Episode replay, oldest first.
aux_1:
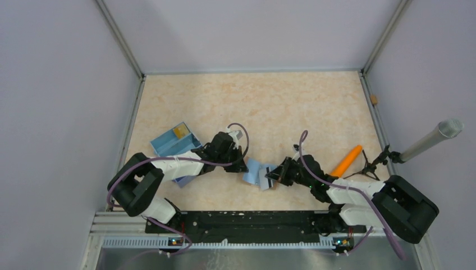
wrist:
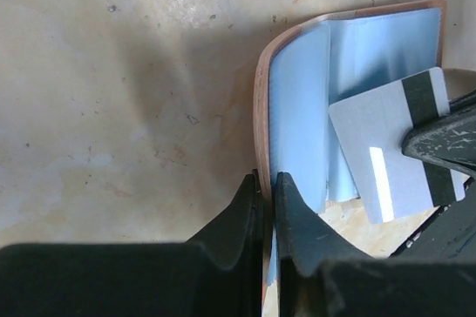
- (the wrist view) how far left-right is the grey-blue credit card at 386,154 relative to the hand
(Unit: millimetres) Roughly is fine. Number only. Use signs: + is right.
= +59
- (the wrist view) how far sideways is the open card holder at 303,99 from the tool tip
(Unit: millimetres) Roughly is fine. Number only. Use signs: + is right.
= +15
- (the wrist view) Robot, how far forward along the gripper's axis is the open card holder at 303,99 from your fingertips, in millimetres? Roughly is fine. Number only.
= 36
